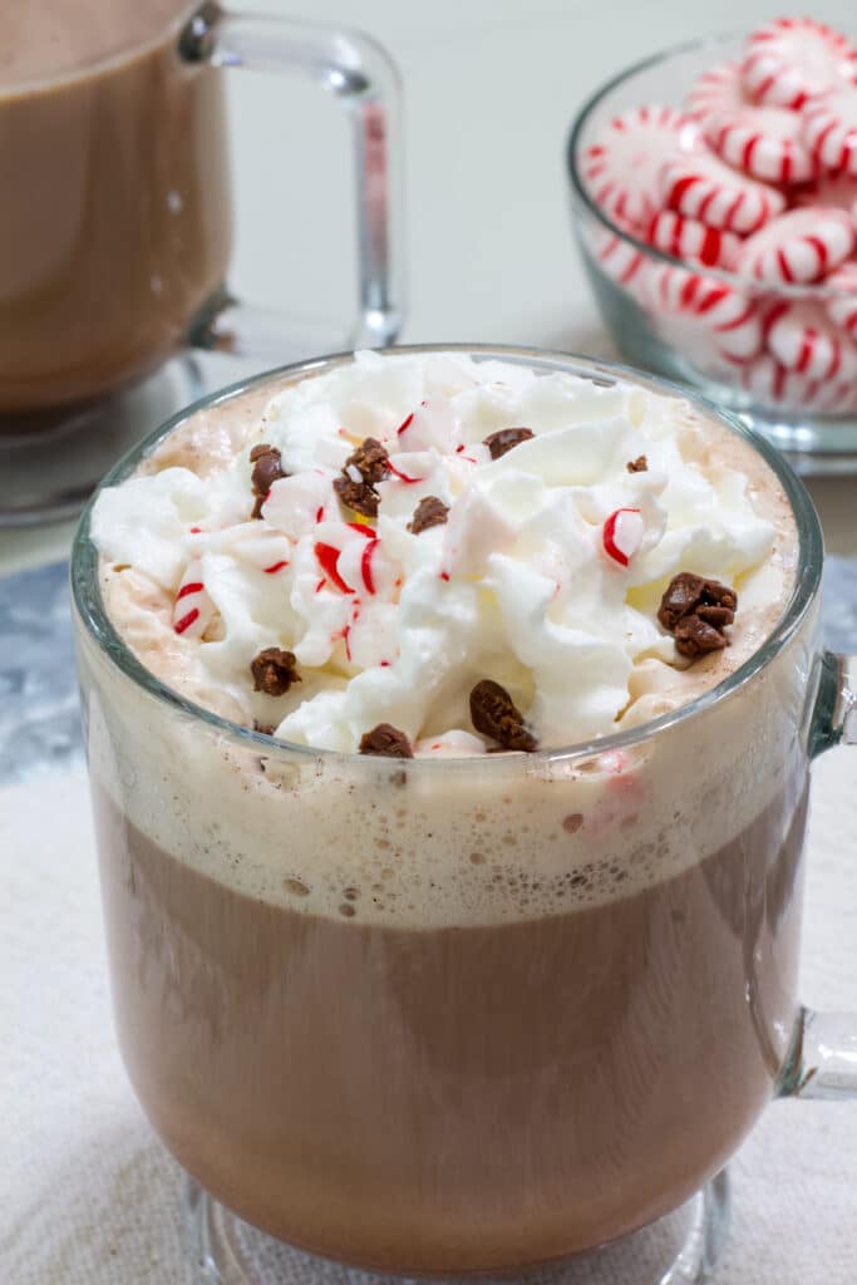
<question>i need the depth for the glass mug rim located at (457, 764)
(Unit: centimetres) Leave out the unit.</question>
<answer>29</answer>
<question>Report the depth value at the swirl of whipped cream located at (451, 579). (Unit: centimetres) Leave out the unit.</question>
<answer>30</answer>
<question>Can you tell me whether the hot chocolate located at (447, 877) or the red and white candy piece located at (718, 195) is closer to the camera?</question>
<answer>hot chocolate</answer>
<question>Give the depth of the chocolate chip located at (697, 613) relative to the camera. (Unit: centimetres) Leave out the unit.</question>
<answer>30</answer>
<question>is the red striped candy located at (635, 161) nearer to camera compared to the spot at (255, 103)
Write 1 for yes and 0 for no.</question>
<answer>1</answer>
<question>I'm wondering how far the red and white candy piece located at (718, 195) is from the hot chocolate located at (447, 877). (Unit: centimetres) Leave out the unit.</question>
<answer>25</answer>
